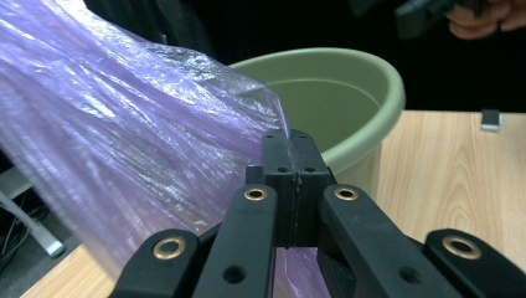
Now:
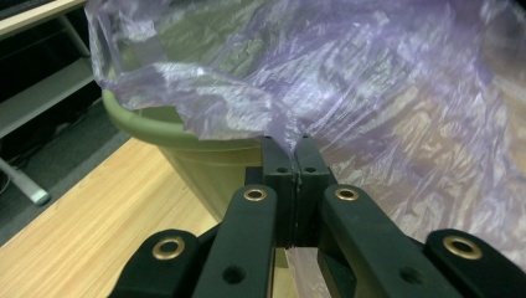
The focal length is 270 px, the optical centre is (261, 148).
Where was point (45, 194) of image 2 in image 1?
[60, 246]
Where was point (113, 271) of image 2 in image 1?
out of view
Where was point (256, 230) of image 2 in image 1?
on the gripper
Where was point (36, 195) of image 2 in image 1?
[52, 247]
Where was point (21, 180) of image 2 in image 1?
[39, 232]
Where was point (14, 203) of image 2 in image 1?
[30, 255]
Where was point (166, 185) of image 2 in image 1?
hidden
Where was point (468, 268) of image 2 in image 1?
on the gripper
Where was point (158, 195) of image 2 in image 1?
hidden
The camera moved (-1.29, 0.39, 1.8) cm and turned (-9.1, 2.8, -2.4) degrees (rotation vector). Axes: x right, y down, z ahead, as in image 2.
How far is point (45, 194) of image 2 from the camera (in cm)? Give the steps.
Match in image 1: (60, 246)
Lens distortion: small
With the camera's turn undone = (60, 246) rotated by (9.1, -2.8, 2.4) degrees = (45, 194)
Shift in x = 45 - 45 = 0 px, too small to triangulate
Depth ≈ 136.9 cm
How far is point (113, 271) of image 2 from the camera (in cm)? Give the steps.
Match in image 1: out of view, so can't triangulate
Depth ≈ 29.6 cm
